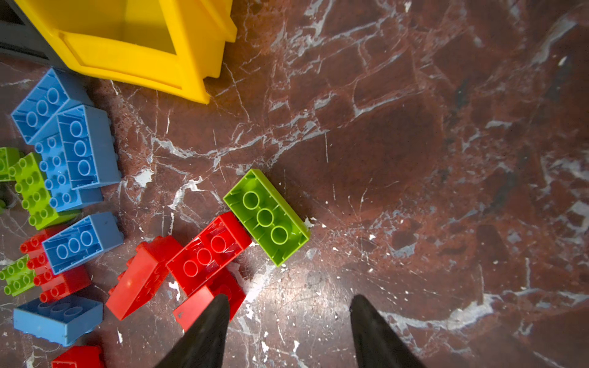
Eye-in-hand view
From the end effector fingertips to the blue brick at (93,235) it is 199 mm.
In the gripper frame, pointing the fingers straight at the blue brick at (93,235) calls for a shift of 177 mm left and 34 mm down.
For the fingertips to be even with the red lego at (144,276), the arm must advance 55 mm.
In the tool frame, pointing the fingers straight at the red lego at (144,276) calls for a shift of 116 mm left and 48 mm down.
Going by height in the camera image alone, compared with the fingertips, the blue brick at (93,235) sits higher.
